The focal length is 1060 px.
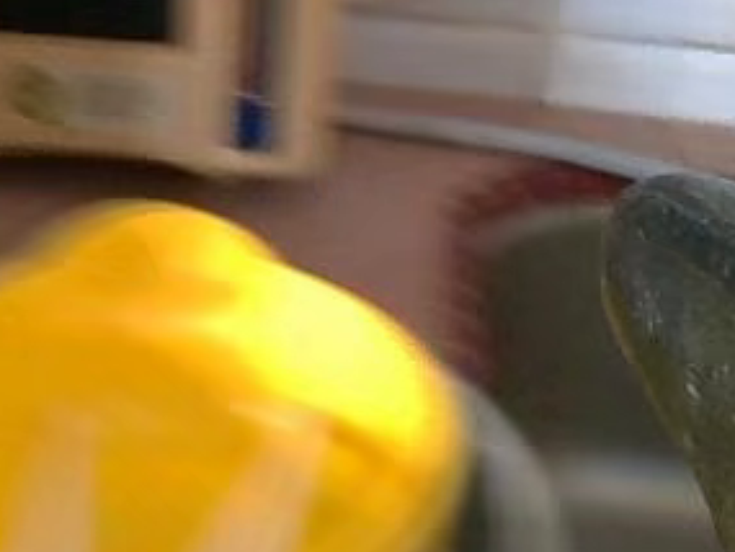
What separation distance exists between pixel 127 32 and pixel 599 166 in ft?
0.708

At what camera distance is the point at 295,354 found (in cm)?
23.7

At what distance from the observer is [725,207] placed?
3.61 inches

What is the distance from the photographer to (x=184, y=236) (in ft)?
0.839

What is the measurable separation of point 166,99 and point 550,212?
6.84 inches

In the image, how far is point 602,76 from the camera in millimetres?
511

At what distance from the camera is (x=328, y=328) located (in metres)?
0.233

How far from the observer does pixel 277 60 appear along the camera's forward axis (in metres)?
0.344

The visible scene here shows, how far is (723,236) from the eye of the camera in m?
0.088

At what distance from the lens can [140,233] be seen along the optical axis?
0.834ft

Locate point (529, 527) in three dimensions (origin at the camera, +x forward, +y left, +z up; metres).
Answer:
(0.223, -0.032, -0.050)

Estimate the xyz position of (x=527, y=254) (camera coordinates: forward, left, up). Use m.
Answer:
(0.432, -0.063, 0.010)

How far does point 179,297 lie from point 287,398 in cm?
3.9

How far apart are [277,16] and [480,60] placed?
19.2 centimetres

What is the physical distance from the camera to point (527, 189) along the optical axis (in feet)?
1.453

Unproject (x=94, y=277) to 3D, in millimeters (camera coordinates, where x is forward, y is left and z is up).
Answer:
(243, 65, 0)
